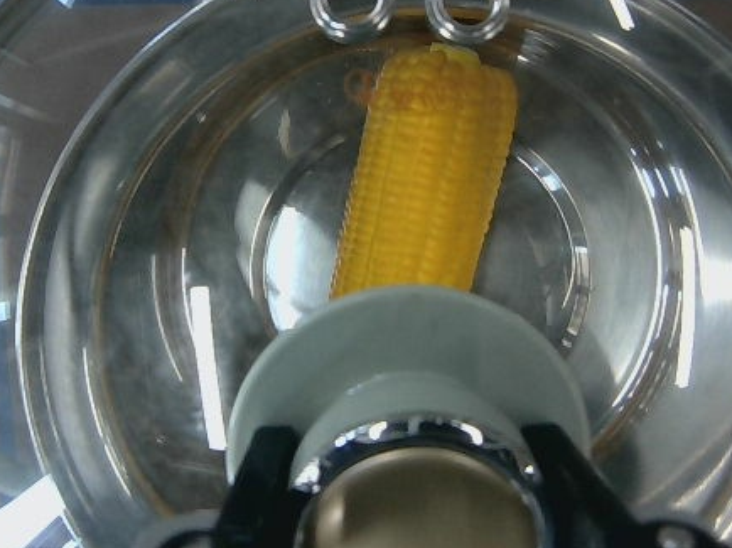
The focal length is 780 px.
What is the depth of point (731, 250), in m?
0.224
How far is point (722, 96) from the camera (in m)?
0.199
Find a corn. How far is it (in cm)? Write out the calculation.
Pixel: (429, 179)
Edge pixels: (356, 164), (498, 193)
Size in the image = sqrt((498 - 356)^2 + (193 - 164)^2) = 145 px
True size ≈ 4.9 cm
Depth = focal length * true size / size in the image = 780 * 4.9 / 145 = 26.4 cm
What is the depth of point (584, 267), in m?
0.276
